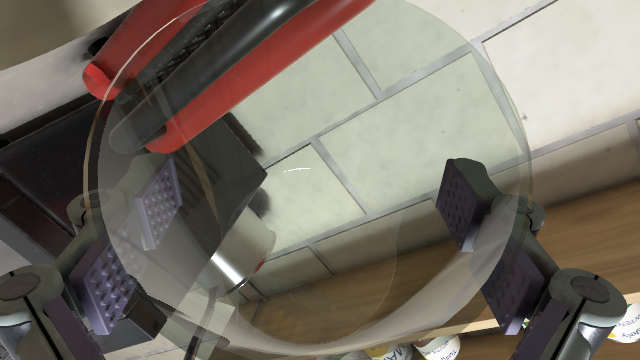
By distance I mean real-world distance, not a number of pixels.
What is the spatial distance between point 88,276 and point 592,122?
25.67 inches

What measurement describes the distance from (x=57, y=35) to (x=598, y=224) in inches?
26.48

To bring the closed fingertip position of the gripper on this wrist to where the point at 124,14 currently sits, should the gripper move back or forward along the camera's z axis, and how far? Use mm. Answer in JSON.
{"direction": "forward", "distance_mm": 190}

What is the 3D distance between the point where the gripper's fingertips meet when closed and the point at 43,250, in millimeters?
367

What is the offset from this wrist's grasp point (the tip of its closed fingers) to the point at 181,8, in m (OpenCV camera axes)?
(-0.101, -0.131, 0.137)

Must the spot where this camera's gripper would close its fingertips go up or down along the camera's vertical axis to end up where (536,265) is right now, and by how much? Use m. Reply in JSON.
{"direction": "down", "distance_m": 0.021}

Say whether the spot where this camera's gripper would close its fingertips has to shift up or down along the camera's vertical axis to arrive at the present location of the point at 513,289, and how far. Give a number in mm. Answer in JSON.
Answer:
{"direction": "down", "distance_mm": 27}

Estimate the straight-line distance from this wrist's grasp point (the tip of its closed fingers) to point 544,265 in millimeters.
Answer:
79

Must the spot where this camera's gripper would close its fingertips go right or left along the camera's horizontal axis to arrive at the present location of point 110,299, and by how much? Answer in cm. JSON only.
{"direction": "left", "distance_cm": 5.1}

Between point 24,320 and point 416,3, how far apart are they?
553 millimetres

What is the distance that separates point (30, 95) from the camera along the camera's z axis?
0.344 meters

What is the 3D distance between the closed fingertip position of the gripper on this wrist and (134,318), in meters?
0.374

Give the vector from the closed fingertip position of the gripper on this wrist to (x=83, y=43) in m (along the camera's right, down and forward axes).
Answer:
(-0.205, -0.122, 0.183)

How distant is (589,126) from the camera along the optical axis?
54.4cm

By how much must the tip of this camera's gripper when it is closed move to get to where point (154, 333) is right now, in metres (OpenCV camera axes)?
(-0.187, 0.175, 0.283)

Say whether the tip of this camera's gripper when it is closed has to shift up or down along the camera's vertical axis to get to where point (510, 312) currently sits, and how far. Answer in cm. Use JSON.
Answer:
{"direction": "down", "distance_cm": 3.3}

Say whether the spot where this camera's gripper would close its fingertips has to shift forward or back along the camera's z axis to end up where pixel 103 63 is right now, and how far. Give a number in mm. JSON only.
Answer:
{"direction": "forward", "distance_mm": 182}

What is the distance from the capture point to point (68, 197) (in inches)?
16.02

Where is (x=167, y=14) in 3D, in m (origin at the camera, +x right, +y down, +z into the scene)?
(-0.117, -0.127, 0.281)

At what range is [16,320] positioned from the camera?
7.5 centimetres
